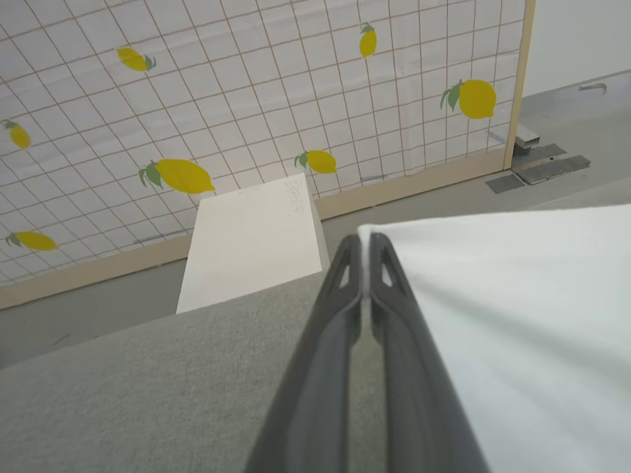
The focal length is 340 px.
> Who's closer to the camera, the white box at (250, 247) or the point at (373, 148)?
Of the white box at (250, 247) and the point at (373, 148), the camera is closer to the white box at (250, 247).
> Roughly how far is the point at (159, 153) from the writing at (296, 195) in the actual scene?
The distance from the point at (159, 153) to the writing at (296, 195) is 0.251 meters.
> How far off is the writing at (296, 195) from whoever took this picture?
The distance from the camera to the writing at (296, 195) comes out to 0.633 meters.
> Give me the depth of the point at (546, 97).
The estimated depth of the point at (546, 97) from the camera is 0.811 meters.
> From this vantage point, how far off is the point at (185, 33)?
The camera depth at the point at (185, 33) is 0.490 meters.
